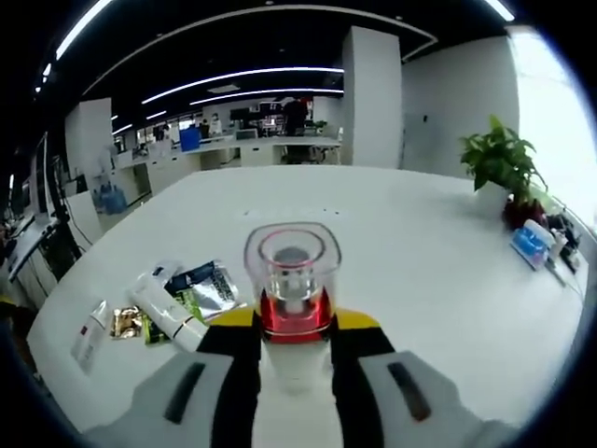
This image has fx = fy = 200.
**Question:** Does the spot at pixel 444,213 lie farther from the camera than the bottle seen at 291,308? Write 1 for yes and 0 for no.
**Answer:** 1

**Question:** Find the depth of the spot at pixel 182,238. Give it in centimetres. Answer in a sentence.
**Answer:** The spot at pixel 182,238 has a depth from the camera of 38.2 cm.

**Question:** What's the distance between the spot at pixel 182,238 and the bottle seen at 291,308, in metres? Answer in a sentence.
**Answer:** A straight line from the spot at pixel 182,238 to the bottle seen at 291,308 would be 0.394 m long.

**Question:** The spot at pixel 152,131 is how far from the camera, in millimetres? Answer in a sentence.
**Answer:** Measured from the camera, the spot at pixel 152,131 is 3846 mm away.

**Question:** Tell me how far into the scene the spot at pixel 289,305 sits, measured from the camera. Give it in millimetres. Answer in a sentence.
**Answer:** Looking through the camera, the spot at pixel 289,305 is about 80 mm away.

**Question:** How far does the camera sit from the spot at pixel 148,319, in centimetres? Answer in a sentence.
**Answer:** The spot at pixel 148,319 lies at roughly 19.0 cm from the camera.

